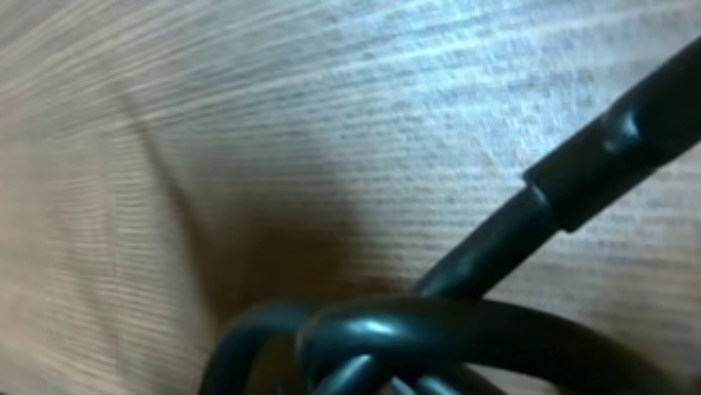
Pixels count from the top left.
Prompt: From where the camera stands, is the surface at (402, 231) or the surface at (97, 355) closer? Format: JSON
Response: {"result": "surface at (402, 231)"}

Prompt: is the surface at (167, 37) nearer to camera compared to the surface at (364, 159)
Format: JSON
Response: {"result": false}

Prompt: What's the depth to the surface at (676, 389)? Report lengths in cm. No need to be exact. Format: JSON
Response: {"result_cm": 10}

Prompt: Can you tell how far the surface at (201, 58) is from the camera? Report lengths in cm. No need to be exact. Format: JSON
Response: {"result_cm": 18}

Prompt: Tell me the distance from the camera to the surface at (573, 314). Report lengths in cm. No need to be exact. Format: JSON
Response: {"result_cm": 12}

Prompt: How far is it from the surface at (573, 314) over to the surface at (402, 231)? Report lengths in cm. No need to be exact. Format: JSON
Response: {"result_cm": 4}

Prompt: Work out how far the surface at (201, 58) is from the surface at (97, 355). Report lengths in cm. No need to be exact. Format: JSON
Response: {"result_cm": 13}

